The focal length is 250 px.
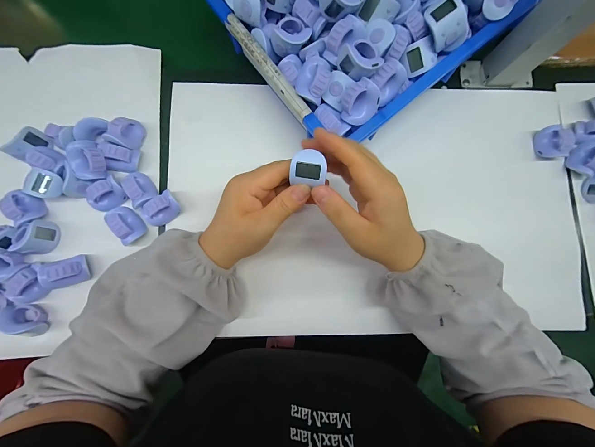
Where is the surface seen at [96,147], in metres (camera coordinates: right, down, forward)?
(-0.221, -0.084, 0.277)

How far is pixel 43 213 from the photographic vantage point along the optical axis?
0.290 m

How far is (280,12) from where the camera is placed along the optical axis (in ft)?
0.906

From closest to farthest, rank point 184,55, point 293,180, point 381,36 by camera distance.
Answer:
point 293,180 → point 381,36 → point 184,55

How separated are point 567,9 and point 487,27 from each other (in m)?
0.063

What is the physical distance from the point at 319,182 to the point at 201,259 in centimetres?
12.7

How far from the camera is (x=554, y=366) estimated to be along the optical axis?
221 millimetres

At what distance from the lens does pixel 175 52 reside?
167.6 cm

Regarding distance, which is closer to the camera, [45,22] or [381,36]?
[381,36]

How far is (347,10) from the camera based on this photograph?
0.238m

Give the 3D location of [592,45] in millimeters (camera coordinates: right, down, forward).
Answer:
(589, -356, 503)

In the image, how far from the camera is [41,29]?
3.623 ft

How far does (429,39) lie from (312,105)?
0.134 m

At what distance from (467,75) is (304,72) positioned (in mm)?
240

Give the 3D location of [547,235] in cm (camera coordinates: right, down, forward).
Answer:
(33.9, 1.7, 34.2)

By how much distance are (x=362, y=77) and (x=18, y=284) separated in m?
0.405

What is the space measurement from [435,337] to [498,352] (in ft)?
0.171

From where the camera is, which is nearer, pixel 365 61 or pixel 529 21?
pixel 365 61

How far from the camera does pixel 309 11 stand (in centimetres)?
25.2

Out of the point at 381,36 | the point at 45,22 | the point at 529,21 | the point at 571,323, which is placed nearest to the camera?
the point at 381,36

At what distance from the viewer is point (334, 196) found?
206 mm

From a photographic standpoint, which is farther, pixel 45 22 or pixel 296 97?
pixel 45 22

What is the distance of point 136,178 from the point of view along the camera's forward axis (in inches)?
11.19
